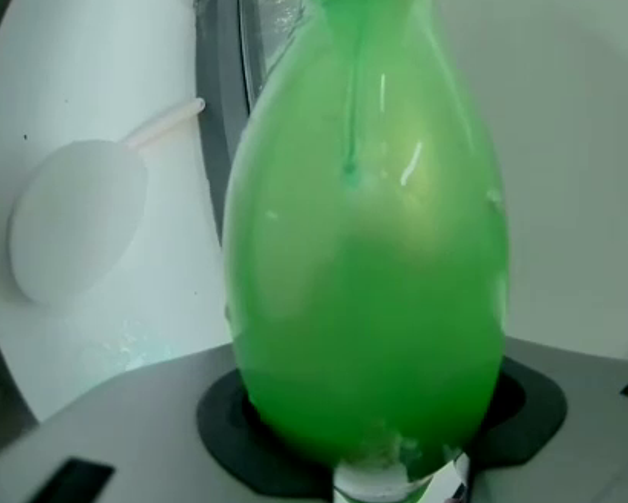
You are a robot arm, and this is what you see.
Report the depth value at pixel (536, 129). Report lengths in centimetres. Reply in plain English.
Measured from the camera, pixel (536, 129) is 11.9 centimetres away.
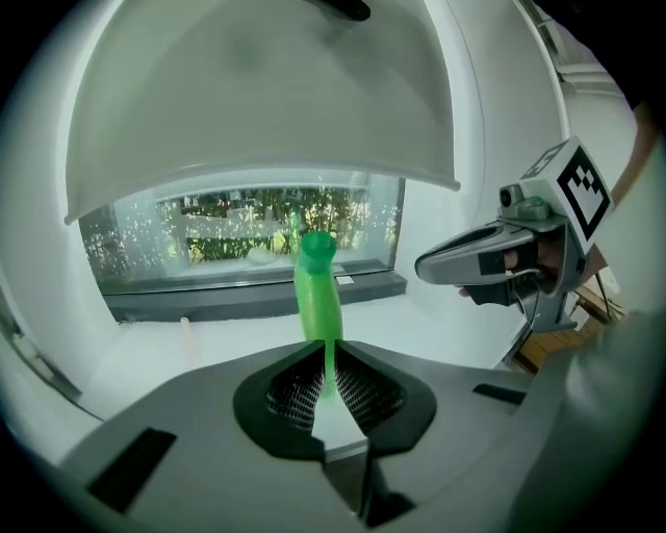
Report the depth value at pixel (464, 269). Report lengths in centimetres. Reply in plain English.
Measured from the camera, pixel (464, 269) is 11.1 centimetres away.
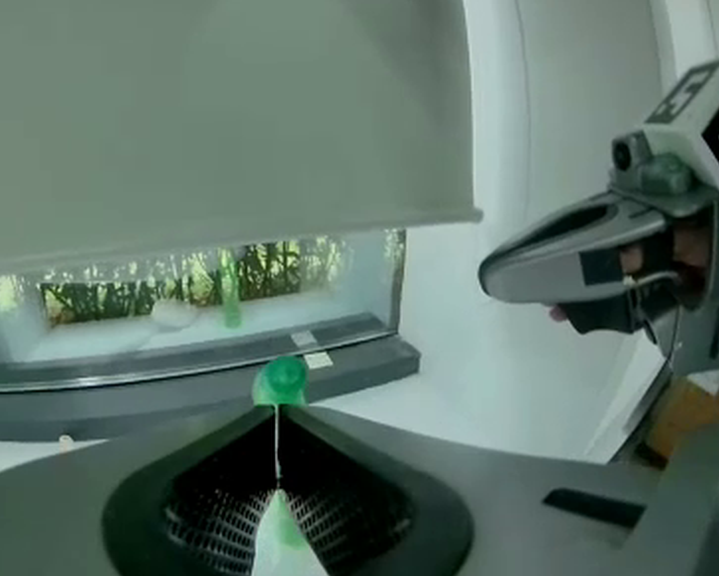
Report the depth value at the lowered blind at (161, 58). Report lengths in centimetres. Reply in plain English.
Measured from the camera, the lowered blind at (161, 58) is 16.6 centimetres away.
